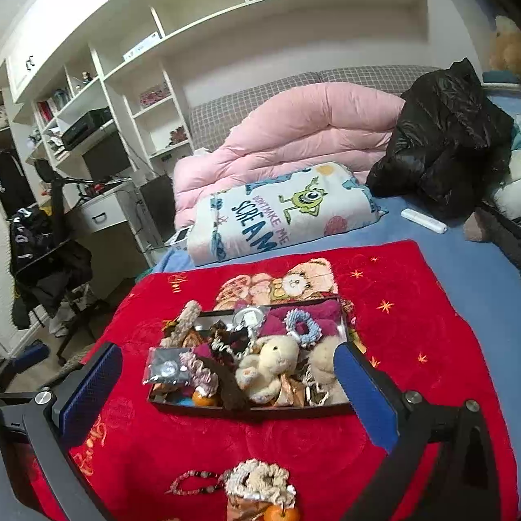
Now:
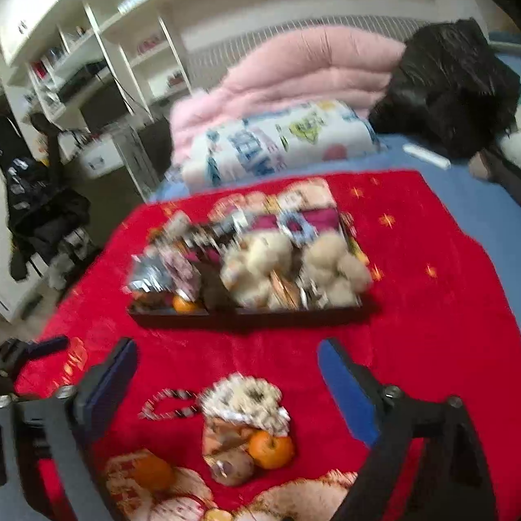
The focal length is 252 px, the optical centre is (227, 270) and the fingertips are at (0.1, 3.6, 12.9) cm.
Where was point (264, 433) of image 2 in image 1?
[277, 507]
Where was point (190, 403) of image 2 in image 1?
[212, 482]
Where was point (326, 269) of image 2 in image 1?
[329, 371]
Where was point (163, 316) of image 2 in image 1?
[182, 407]
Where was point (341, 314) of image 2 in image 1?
[341, 408]
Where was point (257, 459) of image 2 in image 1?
out of view
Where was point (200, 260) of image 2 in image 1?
[215, 360]
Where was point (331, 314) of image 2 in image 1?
[333, 408]
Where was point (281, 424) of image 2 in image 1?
[290, 499]
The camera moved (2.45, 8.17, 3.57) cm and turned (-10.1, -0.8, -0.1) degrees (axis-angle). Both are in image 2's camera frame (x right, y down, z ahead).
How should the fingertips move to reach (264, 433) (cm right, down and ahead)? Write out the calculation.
Match in image 1: (277, 507)
Lens distortion: too large to triangulate
Depth ≈ 18.2 cm
Right of the camera ≈ 3.2 cm
Down from the camera ≈ 14.1 cm
From the fingertips = (right, down, depth) - fingertips = (3.2, 14.1, 18.2) - (0.1, 3.6, 12.9) = (3.1, 10.5, 5.3) cm
Would the fingertips close on that exact spot? no
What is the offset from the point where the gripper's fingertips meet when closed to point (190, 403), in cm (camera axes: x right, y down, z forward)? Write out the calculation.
Match in image 1: (212, 482)
Lens distortion: large, but it has little effect on this depth
Corrected for the turn = (212, 482) rotated by (10.1, 0.8, 0.1) degrees = (217, 415)
Parallax in x = 217 - 190 = 27 px
Pixels from centre = 217 - 227 = -10 px
Depth = (focal length · move right - pixels from centre · move ahead) / parallax = (252 · 2.45 - (-10) · 3.57) / 27 = (617.4 - (-35.7)) / 27 = 653.1 / 27 = 24.2 cm
Right of the camera ≈ -4.0 cm
Down from the camera ≈ 14.3 cm
From the fingertips = (right, down, depth) - fingertips = (-4.0, 14.3, 24.2) - (0.1, 3.6, 12.9) = (-4.1, 10.7, 11.3) cm
Would the fingertips close on that exact spot? no
